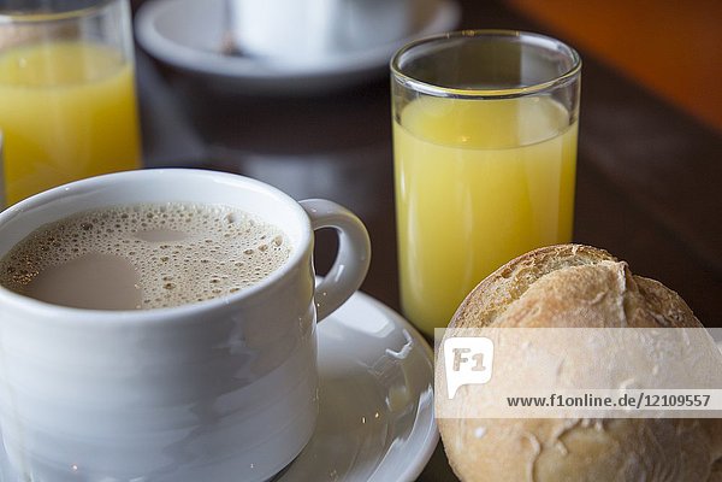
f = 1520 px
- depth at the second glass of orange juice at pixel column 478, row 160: 47.9 cm.
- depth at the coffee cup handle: 46.0 cm.
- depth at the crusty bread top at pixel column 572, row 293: 39.4 cm.
